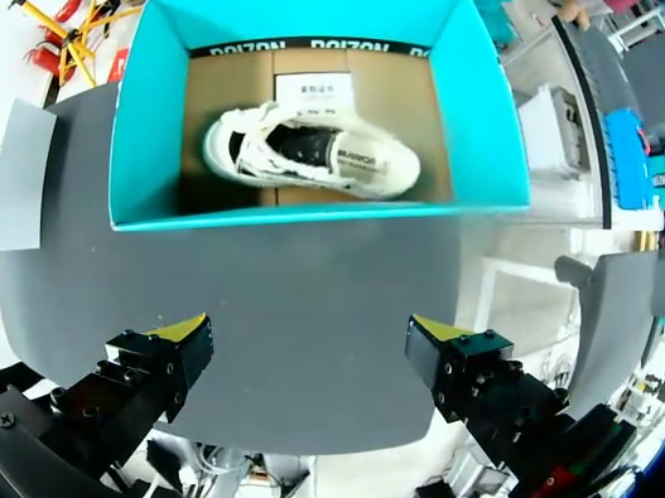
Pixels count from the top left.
| the white shoe at pixel (311, 154) distance from viewpoint | 26.8 centimetres |
| pixel (112, 110) depth from viewpoint | 29.8 centimetres |
| pixel (454, 47) depth (from camera) | 25.2 centimetres |
| closer one (pixel (163, 168), pixel (443, 333)) | pixel (443, 333) |
| sensor-to-pixel (275, 346) distance | 35.7 centimetres |
| depth at pixel (242, 202) | 33.1 centimetres |
| pixel (323, 18) / the white shoe at pixel (311, 154) distance | 20.1 centimetres |
| pixel (323, 18) z distance from camera | 25.1 centimetres |
